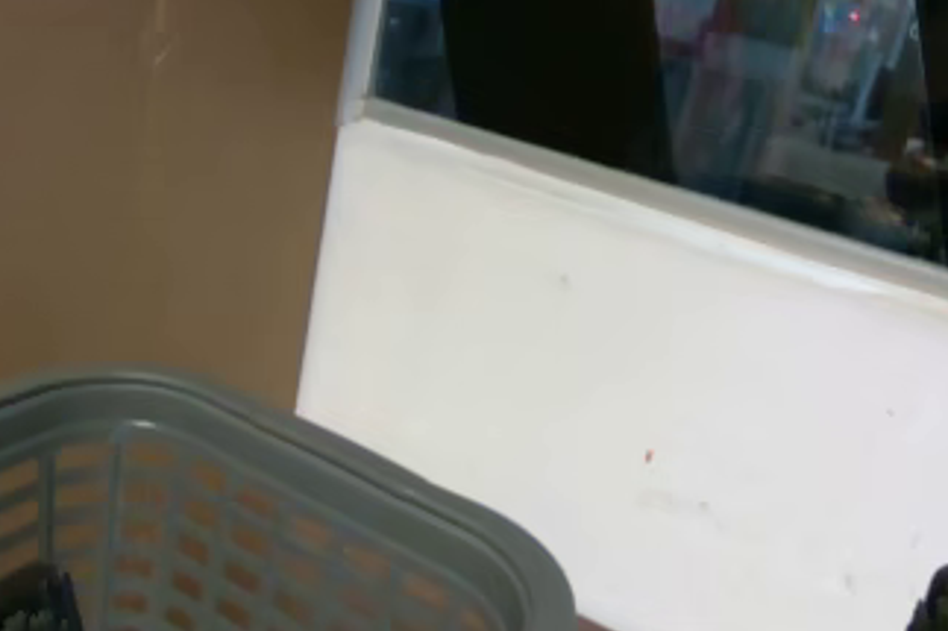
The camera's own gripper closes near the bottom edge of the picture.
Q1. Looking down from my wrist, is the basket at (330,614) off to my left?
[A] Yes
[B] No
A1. A

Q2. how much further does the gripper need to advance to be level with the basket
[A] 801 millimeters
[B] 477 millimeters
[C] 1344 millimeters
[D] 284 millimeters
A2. D

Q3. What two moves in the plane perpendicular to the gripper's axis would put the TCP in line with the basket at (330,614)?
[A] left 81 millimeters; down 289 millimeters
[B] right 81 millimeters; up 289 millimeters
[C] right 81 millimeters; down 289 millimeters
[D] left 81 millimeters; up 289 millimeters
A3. A

